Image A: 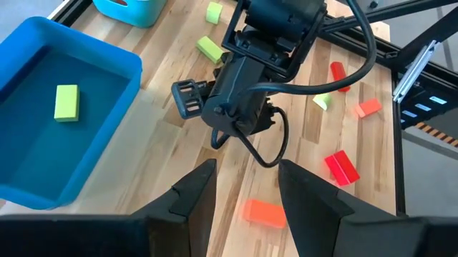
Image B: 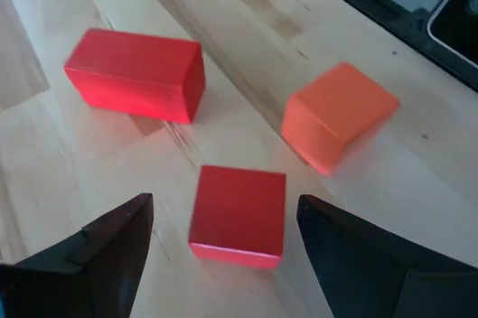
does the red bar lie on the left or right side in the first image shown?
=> Right
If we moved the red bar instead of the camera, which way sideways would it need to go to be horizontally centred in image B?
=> Right
